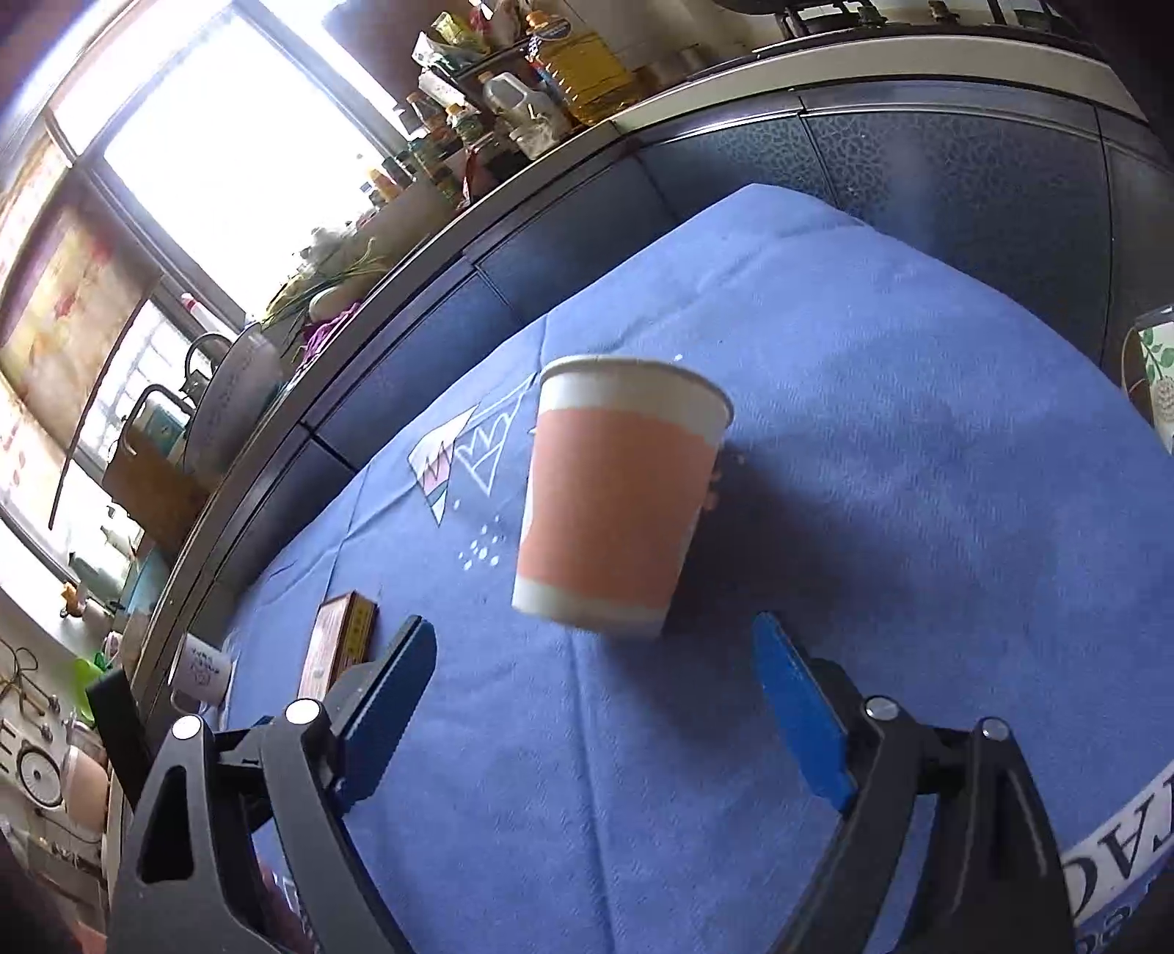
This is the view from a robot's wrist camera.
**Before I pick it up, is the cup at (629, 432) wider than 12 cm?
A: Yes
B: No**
B

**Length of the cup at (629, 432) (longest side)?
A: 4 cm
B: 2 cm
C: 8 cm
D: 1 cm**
C

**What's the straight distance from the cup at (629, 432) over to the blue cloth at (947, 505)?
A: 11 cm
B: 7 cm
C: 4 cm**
A

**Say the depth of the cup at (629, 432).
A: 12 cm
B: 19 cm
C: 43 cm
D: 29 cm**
A

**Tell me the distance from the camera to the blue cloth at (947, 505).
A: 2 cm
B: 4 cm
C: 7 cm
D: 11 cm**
D

